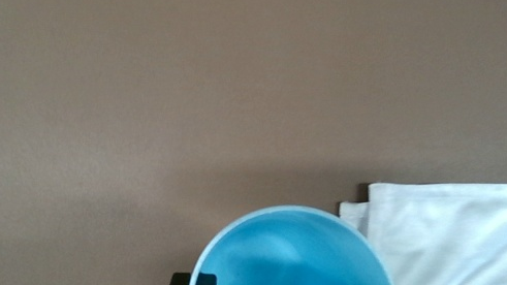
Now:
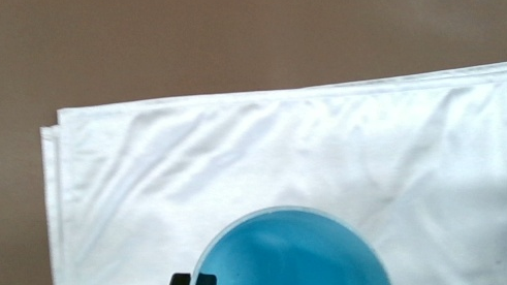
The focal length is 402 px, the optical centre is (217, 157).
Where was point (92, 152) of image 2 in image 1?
[407, 243]
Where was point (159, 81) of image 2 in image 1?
[496, 161]
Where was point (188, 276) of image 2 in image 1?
on the gripper
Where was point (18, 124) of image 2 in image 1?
[315, 195]
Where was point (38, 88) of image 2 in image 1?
[346, 152]
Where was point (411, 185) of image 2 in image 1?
out of view
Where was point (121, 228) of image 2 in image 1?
out of view
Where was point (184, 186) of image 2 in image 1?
out of view
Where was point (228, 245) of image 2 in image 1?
moved
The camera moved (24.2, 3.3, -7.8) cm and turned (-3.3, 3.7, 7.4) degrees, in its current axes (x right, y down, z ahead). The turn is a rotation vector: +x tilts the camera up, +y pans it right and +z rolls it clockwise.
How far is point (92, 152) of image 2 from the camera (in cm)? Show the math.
In image 1: (407, 243)
Lens distortion: small
Without the rotation = (407, 243) rotated by (3.3, -3.7, -7.4) degrees = (382, 195)
Parallax in x = 382 - 92 = 290 px
Pixels from centre = 382 - 217 = 165 px
Depth = (focal length * move right - pixels from centre * move ahead) / parallax = (402 * 24.2 - 165 * (-7.8)) / 290 = (9728.4 - (-1287)) / 290 = 11015.4 / 290 = 38.0 cm
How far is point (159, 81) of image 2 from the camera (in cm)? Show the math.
In image 1: (496, 161)
Lens distortion: small
Without the rotation = (496, 161) rotated by (3.3, -3.7, -7.4) degrees = (457, 105)
Parallax in x = 457 - 159 = 298 px
Pixels from centre = 457 - 217 = 240 px
Depth = (focal length * move right - pixels from centre * move ahead) / parallax = (402 * 24.2 - 240 * (-7.8)) / 298 = (9728.4 - (-1872)) / 298 = 11600.4 / 298 = 38.9 cm
